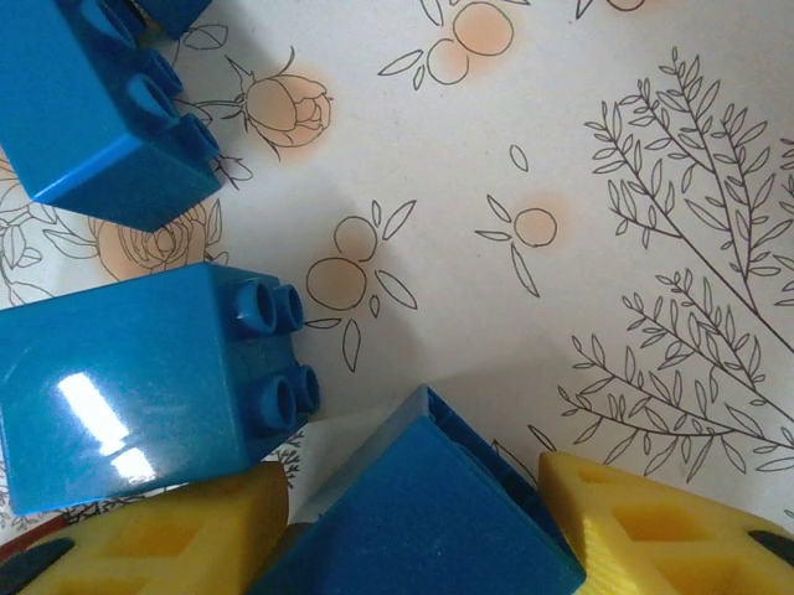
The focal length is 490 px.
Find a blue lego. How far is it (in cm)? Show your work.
Pixel: (164, 378)
Edge pixels: (131, 280), (173, 484)
Apparent span = sqrt((173 - 131)^2 + (484 - 280)^2) = 208 px
Real span: about 3.1 cm
Depth = focal length * real span / apparent span = 490 * 3.1 / 208 = 7.3 cm
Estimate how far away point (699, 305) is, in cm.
9.5
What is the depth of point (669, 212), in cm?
9.6
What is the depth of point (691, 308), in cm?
9.5
